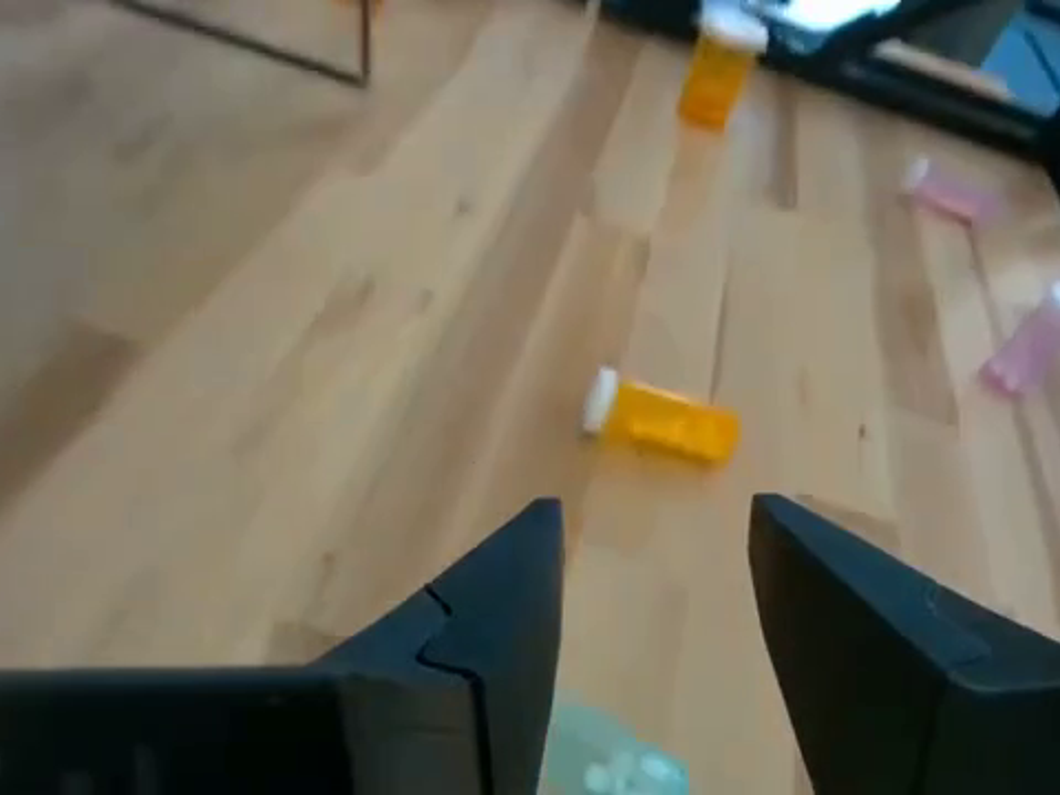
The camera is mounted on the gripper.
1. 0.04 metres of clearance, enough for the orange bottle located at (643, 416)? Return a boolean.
True
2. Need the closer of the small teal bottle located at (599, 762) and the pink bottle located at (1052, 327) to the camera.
small teal bottle
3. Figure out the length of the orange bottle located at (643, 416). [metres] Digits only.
0.063
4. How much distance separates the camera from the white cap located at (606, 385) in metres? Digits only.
0.292
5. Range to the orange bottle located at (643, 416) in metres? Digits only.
0.292
